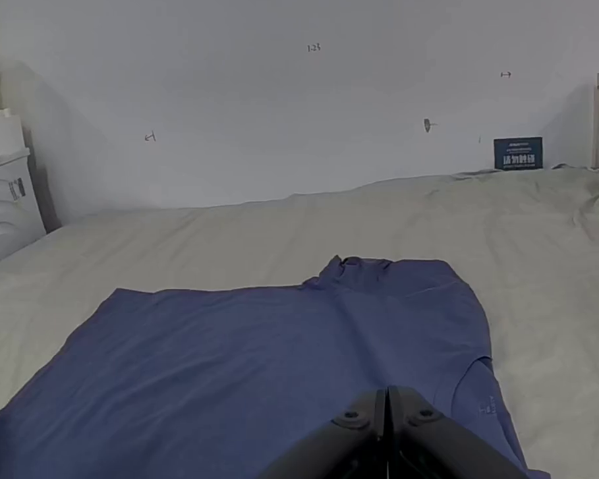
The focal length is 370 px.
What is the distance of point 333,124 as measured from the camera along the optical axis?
45.79 inches

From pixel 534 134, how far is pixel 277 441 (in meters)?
1.180

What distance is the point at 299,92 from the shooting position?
3.764 feet

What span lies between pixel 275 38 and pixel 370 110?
15.37 inches

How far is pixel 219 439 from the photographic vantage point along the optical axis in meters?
0.354

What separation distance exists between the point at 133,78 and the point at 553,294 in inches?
56.19

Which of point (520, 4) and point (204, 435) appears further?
point (520, 4)

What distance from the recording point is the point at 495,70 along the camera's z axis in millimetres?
986

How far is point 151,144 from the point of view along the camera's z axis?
131.8 centimetres

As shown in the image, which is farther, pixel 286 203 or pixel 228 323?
pixel 286 203

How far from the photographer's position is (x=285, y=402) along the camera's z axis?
15.26 inches

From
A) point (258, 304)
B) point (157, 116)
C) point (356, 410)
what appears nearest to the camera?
point (356, 410)

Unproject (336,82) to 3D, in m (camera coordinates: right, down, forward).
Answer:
(0.100, -0.492, 1.112)

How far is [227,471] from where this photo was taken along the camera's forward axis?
31.7 cm

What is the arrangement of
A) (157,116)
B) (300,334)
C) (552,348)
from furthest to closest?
1. (157,116)
2. (300,334)
3. (552,348)

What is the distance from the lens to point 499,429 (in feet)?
0.884

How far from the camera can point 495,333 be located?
40.3 cm

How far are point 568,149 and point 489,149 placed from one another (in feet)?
0.971

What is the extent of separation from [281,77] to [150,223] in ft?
2.035

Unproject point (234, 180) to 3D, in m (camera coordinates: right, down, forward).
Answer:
(-0.229, -0.203, 1.299)

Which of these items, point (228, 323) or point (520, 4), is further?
point (520, 4)

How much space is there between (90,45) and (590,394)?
5.654 feet

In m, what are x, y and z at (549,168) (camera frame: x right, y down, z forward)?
(0.832, -0.245, 1.051)
